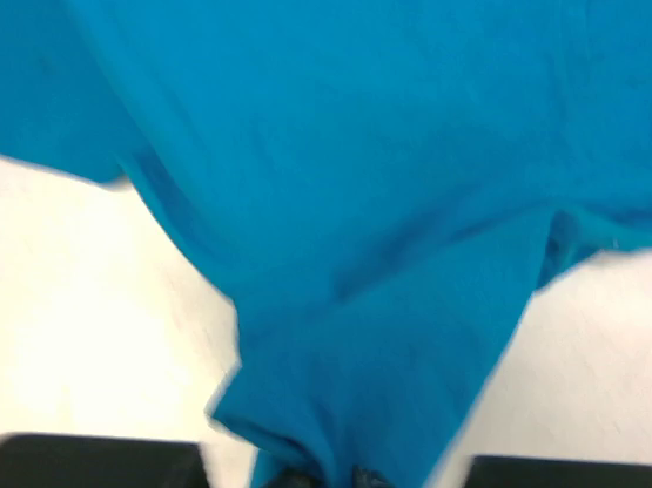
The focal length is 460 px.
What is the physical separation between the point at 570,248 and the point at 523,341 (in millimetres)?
54

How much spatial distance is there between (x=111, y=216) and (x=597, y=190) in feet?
0.81

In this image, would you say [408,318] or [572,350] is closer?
[408,318]

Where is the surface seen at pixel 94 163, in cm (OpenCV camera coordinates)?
(-10.7, -3.7, 21.3)

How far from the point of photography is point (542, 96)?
0.24 metres

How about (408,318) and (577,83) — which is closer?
(408,318)

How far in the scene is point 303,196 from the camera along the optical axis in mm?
220

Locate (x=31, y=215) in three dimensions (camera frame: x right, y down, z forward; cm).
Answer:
(-13.5, -1.3, 21.1)

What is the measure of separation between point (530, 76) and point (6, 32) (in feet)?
0.85

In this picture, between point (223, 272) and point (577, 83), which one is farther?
point (577, 83)

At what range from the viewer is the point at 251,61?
22.4 cm

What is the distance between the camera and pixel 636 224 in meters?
0.24

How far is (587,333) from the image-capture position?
0.24 meters

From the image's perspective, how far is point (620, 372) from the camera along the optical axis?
0.25 metres

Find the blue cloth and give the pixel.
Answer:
[357, 248]

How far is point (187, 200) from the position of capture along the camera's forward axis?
0.21 m

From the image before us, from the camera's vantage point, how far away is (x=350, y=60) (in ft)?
0.75
